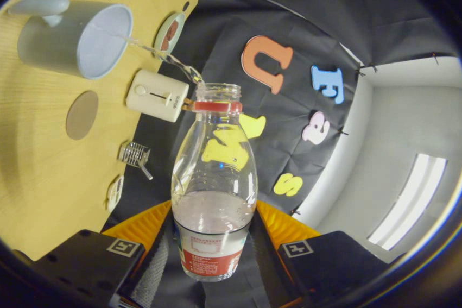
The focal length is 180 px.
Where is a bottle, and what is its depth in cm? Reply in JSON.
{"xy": [213, 179], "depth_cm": 10.1}
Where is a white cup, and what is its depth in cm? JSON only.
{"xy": [90, 45], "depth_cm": 9.2}
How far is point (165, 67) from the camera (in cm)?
74.2
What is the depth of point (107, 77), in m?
0.306
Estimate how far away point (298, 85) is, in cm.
96.6
